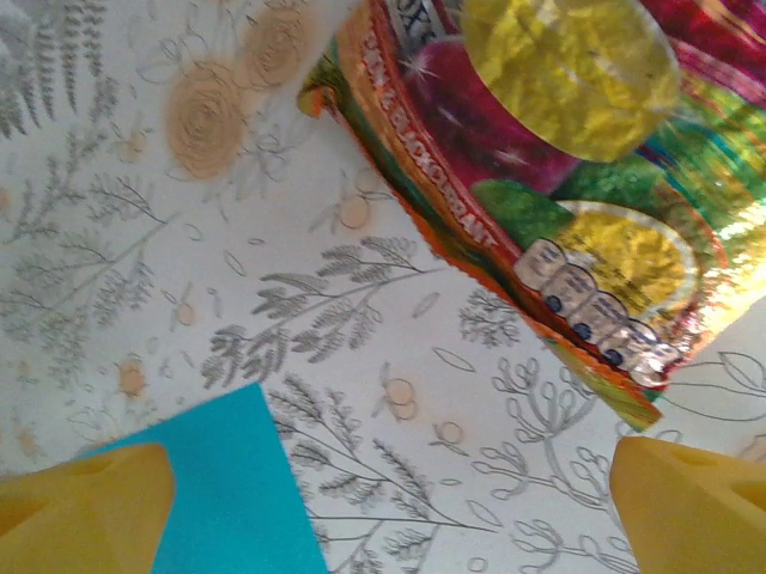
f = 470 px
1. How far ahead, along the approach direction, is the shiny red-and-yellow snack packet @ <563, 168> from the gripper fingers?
2.8 cm
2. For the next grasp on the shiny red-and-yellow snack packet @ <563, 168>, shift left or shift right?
right
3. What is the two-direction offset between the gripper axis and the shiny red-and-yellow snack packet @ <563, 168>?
right by 3.6 cm; up by 5.3 cm
